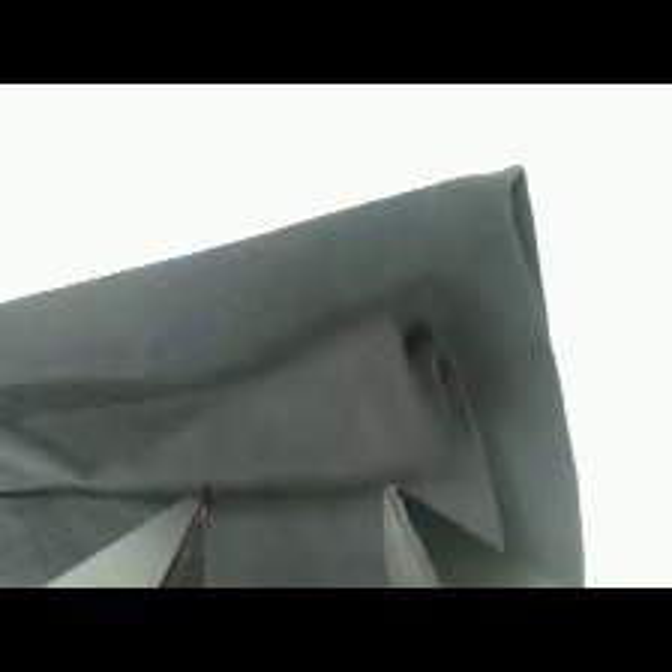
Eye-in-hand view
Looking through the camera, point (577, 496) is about one hundred ninety-one millimetres away.
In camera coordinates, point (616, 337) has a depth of one hundred seventy-four millimetres.
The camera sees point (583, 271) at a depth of one hundred seventy-four millimetres.
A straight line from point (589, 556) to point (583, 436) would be thirty-seven millimetres long.
